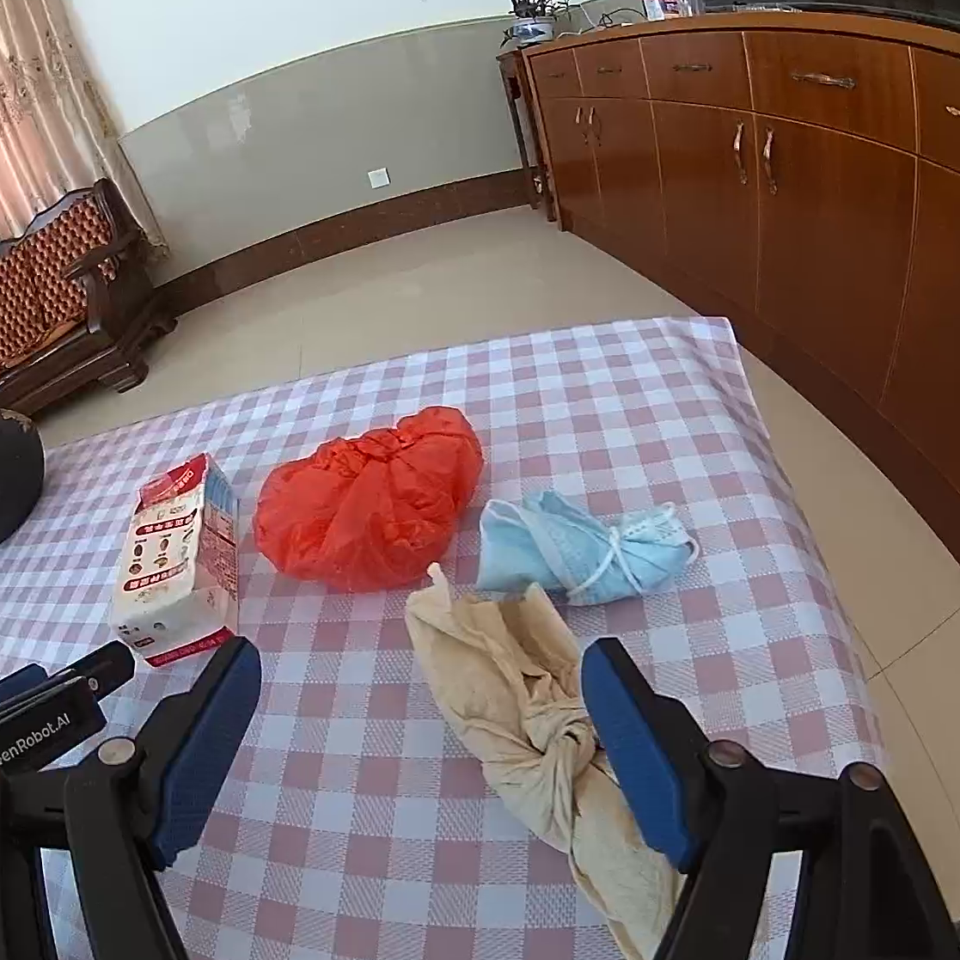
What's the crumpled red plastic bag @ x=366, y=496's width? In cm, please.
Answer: approx. 6.2 centimetres
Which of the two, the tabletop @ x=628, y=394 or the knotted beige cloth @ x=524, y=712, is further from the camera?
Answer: the tabletop
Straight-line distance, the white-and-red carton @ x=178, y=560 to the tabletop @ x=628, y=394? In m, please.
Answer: approx. 0.243 metres
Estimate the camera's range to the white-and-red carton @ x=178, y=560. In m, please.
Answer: approx. 0.218 metres
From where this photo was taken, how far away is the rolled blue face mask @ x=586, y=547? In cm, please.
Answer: approx. 16.7 centimetres
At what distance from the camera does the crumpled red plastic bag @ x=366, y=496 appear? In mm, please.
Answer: approx. 190 millimetres
